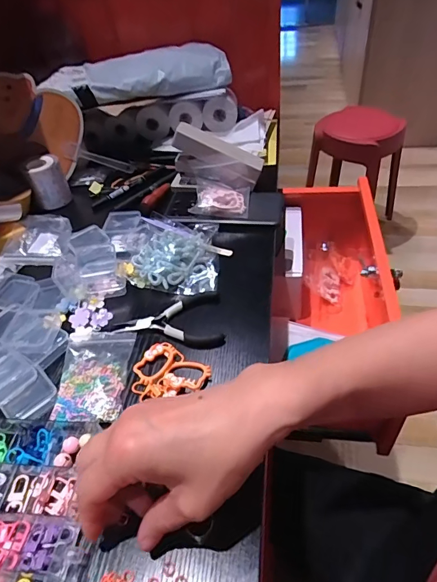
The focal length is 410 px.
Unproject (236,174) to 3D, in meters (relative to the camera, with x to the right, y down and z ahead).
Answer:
(0.025, -0.161, 0.566)

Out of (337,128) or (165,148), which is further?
(337,128)

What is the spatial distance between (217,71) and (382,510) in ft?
2.174

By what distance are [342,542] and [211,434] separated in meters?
0.381

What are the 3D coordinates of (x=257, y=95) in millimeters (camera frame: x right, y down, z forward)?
(84, -424, 884)

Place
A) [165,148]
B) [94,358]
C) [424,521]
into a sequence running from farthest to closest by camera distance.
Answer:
[165,148] > [424,521] > [94,358]

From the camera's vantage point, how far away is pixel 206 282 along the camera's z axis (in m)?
0.466

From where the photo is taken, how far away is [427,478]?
0.997 m

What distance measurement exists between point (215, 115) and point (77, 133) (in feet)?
0.720

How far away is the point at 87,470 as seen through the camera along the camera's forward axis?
10.20 inches

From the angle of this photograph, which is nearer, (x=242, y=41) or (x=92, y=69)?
(x=92, y=69)

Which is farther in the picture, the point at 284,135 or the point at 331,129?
the point at 284,135

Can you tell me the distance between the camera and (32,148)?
1.987 ft

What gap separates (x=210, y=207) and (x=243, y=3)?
1.268 feet

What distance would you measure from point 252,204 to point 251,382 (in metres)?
0.332

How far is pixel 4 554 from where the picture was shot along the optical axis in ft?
0.936

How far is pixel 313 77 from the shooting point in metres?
2.391

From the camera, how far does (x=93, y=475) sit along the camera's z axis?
0.250 metres

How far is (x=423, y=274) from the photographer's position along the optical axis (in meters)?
1.410

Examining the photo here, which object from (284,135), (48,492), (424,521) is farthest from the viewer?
(284,135)

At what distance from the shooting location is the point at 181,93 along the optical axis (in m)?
0.630

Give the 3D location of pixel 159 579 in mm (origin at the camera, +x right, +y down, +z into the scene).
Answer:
(-40, 194, 274)

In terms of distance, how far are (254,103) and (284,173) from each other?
38.67 inches
